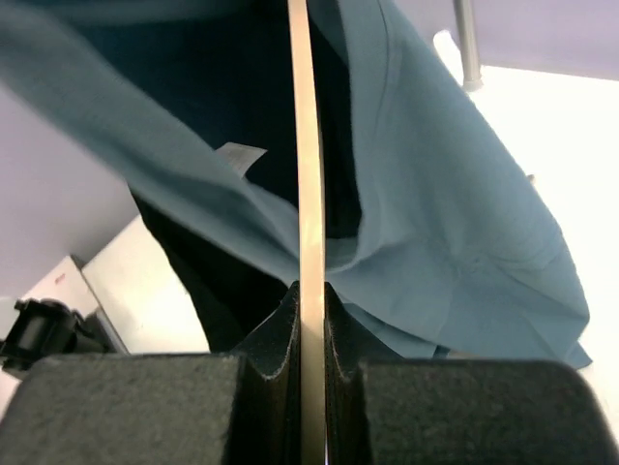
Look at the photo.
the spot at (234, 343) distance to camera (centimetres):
46.5
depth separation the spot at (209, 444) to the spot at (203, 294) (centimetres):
39.2
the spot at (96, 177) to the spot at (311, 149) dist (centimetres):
73.6
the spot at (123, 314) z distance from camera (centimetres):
60.1
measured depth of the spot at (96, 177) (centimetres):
71.9
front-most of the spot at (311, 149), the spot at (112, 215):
spot at (311, 149)
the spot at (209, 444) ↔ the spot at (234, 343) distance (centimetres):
45.8
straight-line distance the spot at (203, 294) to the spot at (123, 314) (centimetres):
26.1
